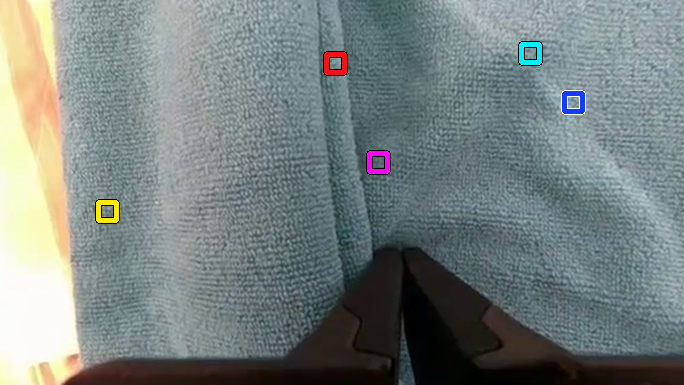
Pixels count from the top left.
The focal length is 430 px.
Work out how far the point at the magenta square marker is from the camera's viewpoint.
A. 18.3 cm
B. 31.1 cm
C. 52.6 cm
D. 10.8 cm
D.
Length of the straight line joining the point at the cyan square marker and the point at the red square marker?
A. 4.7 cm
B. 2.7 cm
A.
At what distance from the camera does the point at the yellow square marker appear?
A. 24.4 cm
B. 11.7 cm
B.
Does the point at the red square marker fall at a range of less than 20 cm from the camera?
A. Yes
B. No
A.
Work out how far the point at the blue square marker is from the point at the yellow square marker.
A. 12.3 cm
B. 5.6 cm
A.
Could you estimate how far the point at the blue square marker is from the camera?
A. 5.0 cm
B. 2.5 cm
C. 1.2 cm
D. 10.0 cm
D.
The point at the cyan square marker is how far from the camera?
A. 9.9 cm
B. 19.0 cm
A.
